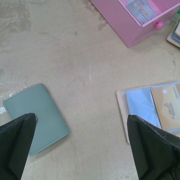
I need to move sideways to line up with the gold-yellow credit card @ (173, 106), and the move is 18 centimeters right.
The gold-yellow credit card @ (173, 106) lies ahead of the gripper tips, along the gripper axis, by 11 centimeters.
